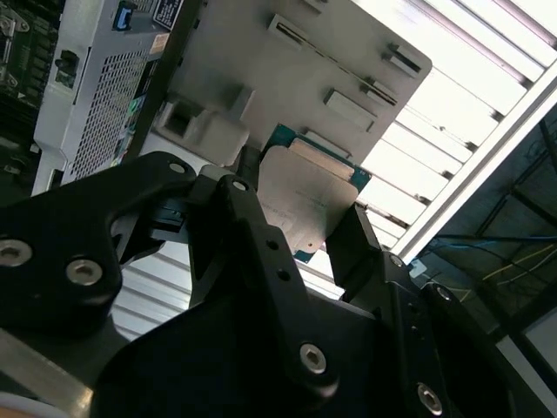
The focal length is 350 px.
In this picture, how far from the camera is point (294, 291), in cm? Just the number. 7.4
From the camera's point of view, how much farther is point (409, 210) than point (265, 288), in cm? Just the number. 35.4
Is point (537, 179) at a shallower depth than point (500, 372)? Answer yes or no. no
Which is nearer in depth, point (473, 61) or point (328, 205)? point (328, 205)
